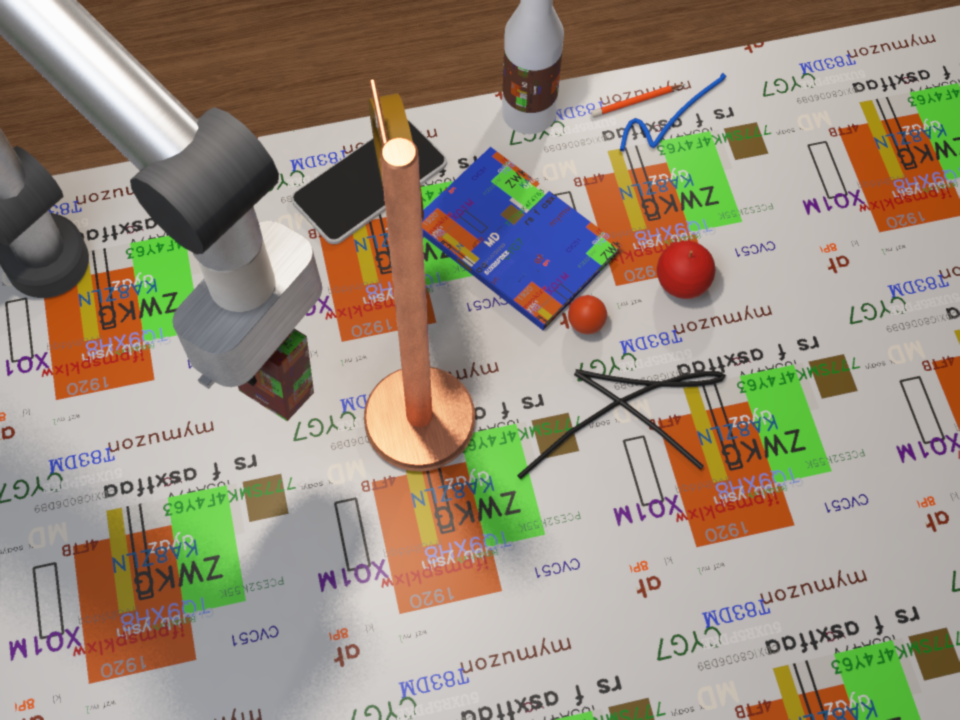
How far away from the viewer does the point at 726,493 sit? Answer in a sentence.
That's 1.38 m.
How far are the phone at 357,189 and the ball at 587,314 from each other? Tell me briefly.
Approximately 0.29 m.
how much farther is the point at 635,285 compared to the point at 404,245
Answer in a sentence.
It's 0.41 m farther away.
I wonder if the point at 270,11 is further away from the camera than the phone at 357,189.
yep
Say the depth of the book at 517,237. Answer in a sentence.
It's roughly 1.48 m from the lens.
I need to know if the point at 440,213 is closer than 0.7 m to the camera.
nope
